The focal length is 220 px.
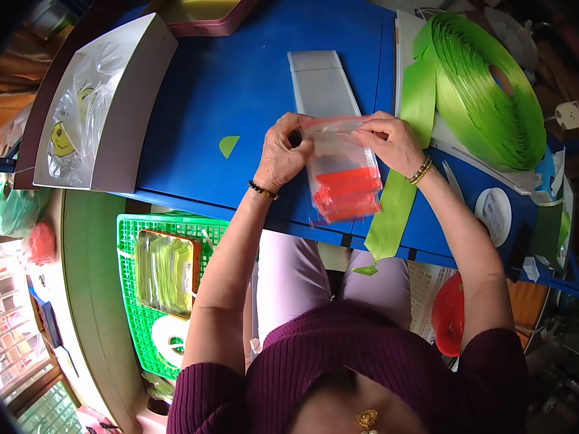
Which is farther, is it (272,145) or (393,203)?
(393,203)

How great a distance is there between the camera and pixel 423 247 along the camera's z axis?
0.351 metres

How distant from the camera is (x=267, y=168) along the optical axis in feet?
0.948

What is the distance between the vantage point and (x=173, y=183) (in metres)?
0.356

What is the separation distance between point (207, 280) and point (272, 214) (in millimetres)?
148

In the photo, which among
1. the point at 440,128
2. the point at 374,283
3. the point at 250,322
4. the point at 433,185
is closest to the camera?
the point at 433,185

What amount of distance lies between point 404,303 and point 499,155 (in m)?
0.388

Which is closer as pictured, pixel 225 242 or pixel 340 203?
pixel 225 242

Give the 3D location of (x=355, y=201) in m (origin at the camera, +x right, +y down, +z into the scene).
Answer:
(0.106, -0.026, 0.348)

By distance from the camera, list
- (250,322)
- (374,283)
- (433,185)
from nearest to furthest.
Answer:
(433,185) < (374,283) < (250,322)

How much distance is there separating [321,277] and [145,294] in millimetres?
512

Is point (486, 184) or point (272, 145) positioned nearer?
point (272, 145)

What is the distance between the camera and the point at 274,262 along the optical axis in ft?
1.505

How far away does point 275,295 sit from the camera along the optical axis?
1.471 ft

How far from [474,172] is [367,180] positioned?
0.844 ft

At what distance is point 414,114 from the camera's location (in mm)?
296

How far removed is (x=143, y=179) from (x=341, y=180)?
362 millimetres

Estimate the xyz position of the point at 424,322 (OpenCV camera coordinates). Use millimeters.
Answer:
(465, 360, 601)

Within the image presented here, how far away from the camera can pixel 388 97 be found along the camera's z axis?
341 mm

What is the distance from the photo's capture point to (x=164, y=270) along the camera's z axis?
1.785 feet

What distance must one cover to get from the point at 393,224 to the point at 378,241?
0.038 meters

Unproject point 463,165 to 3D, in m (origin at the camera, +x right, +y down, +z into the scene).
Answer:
(0.347, -0.108, 0.338)

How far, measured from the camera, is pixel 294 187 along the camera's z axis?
35.4 cm
